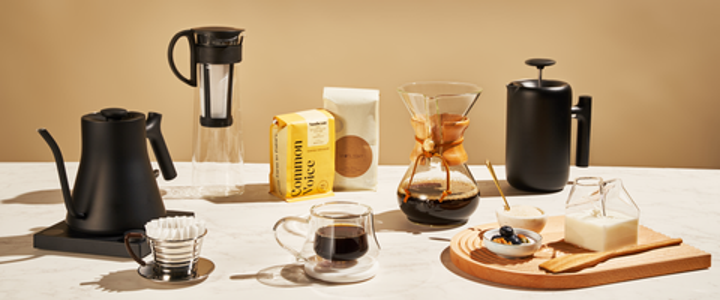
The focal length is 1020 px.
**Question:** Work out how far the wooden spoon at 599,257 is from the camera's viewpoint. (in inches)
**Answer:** 54.0 in

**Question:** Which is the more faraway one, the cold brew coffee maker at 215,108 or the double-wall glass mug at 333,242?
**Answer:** The cold brew coffee maker

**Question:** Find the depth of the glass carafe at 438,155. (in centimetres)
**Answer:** 153.9 cm

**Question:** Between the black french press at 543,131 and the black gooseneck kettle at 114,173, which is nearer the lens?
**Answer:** The black gooseneck kettle

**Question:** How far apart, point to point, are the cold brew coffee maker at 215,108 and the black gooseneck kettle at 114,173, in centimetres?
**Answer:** 29.7 cm

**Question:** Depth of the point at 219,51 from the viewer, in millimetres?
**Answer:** 1653 mm

